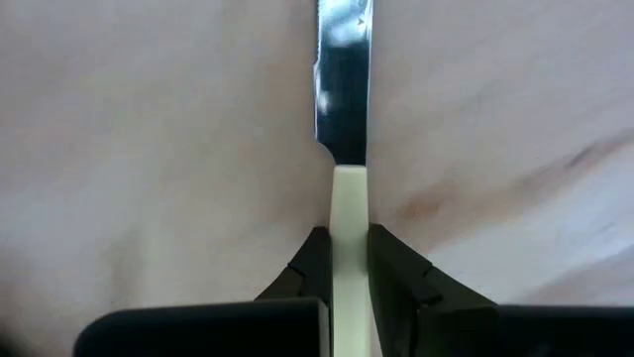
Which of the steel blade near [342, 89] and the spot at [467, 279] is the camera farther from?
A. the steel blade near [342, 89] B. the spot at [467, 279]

B.

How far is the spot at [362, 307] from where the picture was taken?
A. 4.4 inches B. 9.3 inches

A.

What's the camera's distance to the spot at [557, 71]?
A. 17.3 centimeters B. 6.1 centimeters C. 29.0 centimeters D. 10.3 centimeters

D.

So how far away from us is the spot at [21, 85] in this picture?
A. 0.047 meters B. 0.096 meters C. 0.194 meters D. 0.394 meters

B.

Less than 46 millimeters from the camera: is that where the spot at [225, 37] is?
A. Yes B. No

B.

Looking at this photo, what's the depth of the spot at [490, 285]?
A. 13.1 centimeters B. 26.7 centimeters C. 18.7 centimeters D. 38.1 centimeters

A.

